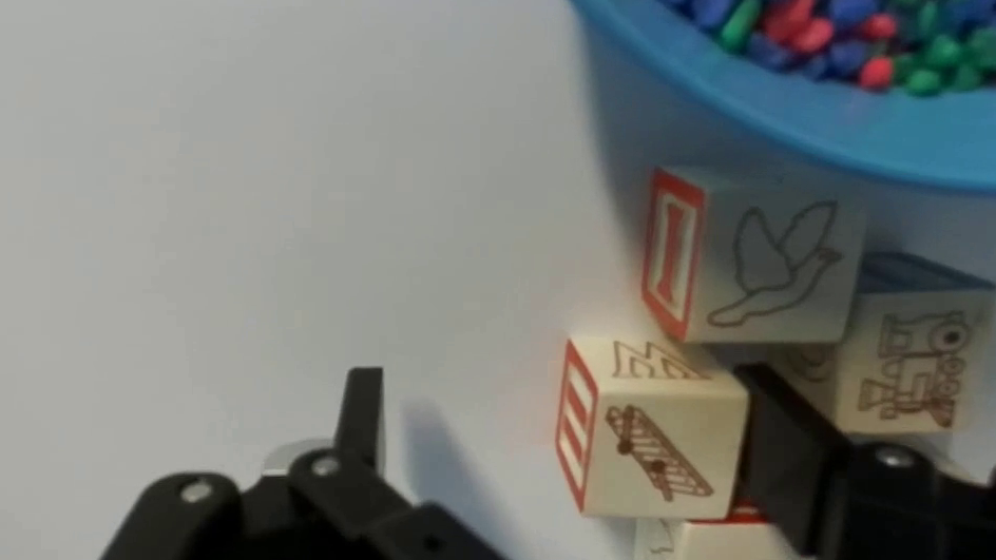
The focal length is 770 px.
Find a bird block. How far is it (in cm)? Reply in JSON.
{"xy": [783, 265], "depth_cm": 14.1}
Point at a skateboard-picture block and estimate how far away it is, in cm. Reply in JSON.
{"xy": [661, 455], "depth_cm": 15.3}
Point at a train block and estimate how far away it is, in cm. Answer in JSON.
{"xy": [920, 365], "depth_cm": 14.9}
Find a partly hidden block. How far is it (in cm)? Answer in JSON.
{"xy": [723, 548], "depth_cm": 16.3}
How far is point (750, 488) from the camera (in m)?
0.154
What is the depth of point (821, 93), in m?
0.110
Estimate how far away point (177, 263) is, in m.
0.168
